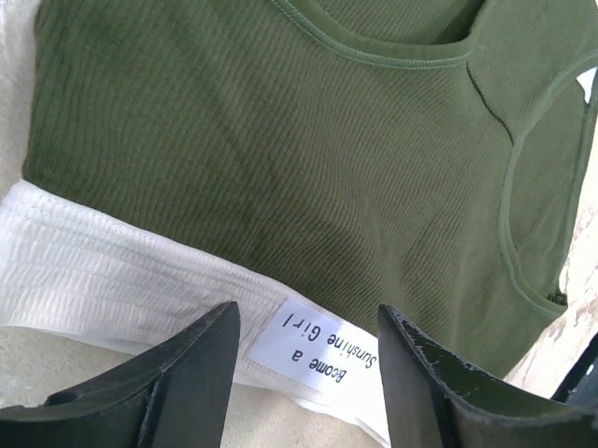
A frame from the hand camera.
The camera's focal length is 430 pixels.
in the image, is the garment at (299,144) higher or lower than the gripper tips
The garment at (299,144) is higher in the image.
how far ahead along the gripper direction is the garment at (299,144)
Around 4.3 cm to go.
